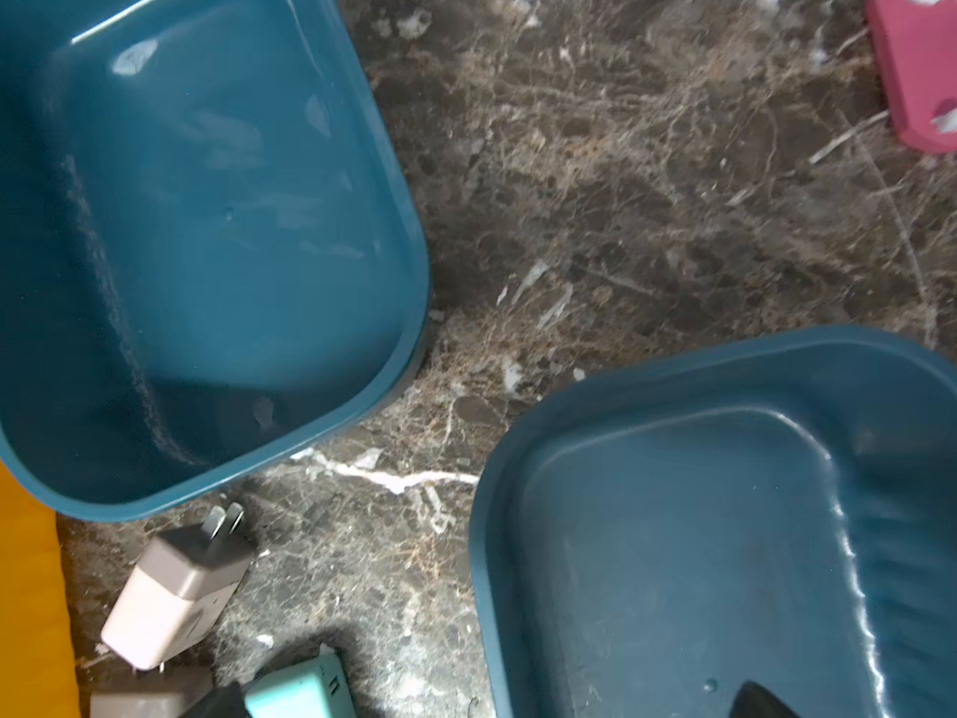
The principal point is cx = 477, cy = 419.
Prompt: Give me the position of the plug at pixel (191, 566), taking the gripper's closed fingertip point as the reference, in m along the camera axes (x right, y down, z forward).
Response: -0.111, 0.000, 0.094

